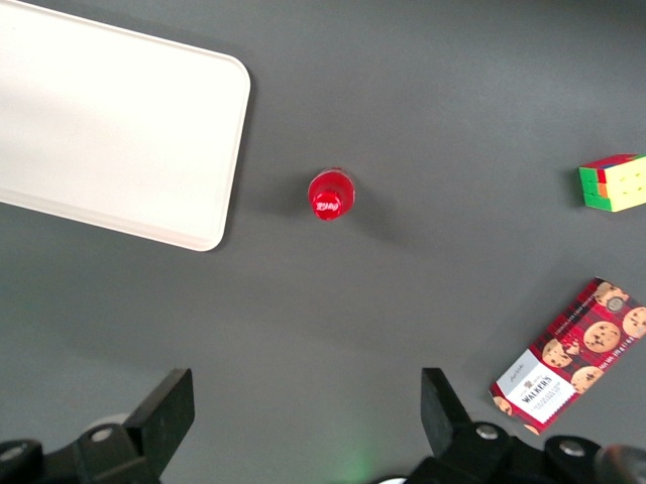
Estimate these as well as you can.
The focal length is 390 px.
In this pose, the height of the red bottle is 187 mm.
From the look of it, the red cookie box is 538 mm from the camera.
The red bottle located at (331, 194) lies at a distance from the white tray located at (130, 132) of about 340 mm.
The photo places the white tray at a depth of 530 mm.
